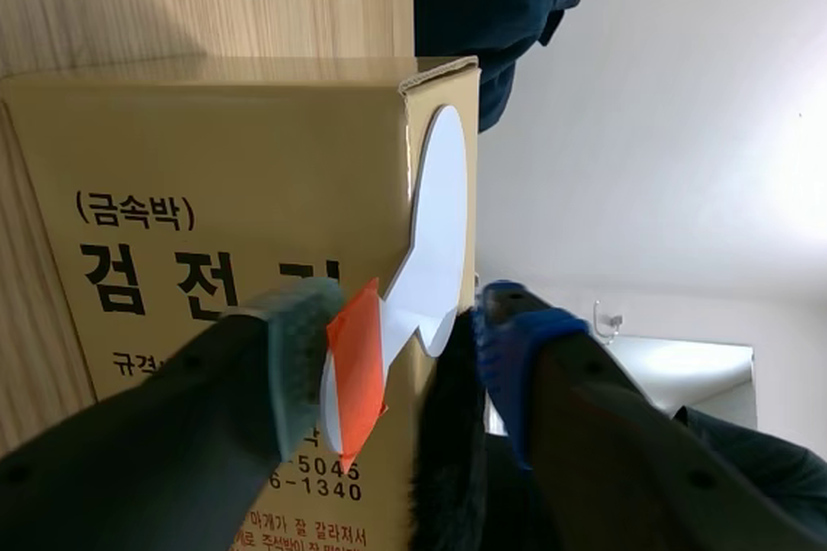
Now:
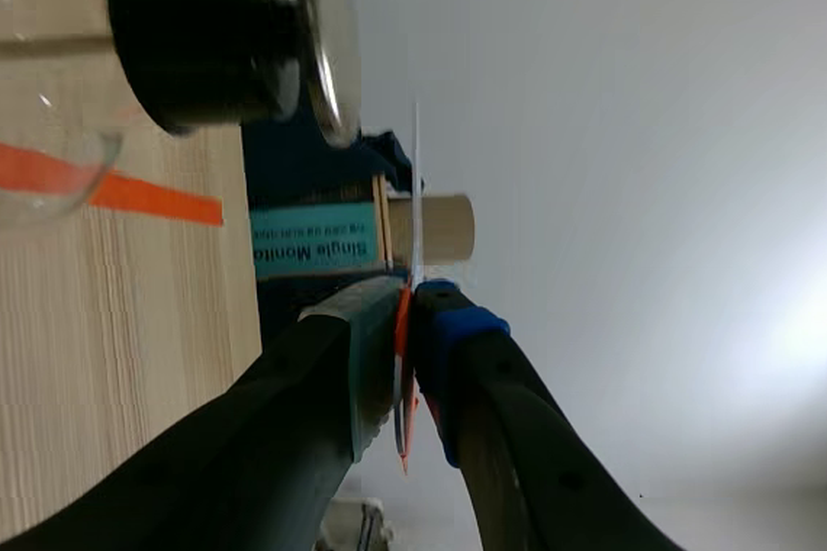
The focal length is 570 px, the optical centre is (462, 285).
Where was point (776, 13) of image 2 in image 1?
out of view
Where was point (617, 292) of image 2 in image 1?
[759, 58]
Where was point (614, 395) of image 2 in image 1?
[722, 178]
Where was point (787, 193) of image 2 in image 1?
out of view
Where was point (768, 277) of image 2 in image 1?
out of view
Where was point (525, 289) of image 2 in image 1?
[658, 43]
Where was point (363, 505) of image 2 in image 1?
hidden
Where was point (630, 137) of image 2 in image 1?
out of view
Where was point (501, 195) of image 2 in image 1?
out of view
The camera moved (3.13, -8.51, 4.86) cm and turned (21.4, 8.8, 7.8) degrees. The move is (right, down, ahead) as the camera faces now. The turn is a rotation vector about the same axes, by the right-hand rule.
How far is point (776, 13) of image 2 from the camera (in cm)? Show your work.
In image 1: out of view, so can't triangulate
Depth ≈ 92.2 cm
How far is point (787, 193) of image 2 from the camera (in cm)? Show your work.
In image 1: out of view, so can't triangulate
Depth ≈ 117.1 cm
